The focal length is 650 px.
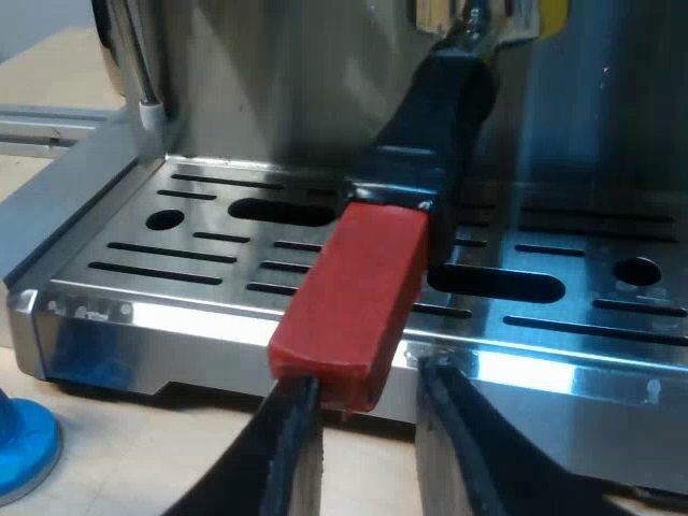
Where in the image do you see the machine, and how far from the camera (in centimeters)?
(269, 86), 33.9 centimeters

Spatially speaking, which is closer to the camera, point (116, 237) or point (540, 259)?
point (540, 259)

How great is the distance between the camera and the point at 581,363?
24.0 cm

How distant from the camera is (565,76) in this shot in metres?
0.297

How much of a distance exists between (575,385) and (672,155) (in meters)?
0.134

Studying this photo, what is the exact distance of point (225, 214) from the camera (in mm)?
334

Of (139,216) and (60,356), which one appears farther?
(139,216)

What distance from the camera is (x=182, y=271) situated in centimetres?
29.9

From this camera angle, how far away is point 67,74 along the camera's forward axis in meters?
0.651

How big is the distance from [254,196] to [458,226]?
10.9 cm

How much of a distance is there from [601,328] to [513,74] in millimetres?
124

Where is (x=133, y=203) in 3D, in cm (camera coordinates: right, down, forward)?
(-11.6, -3.5, 34.9)

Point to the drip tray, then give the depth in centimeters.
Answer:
(161, 274), 30.2 centimeters

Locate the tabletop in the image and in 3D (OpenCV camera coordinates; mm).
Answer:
(161, 457), at (-84, 82, 289)

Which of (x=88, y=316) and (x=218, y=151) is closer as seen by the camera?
(x=88, y=316)

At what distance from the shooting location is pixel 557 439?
0.804 ft

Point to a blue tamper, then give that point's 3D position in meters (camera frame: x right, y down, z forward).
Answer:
[19,452], at (-0.140, 0.077, 0.278)

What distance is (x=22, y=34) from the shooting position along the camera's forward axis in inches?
31.41

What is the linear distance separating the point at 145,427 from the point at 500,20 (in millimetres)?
227

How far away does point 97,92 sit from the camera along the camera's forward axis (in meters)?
0.610

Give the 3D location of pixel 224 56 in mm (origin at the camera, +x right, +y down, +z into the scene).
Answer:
(-66, -109, 336)
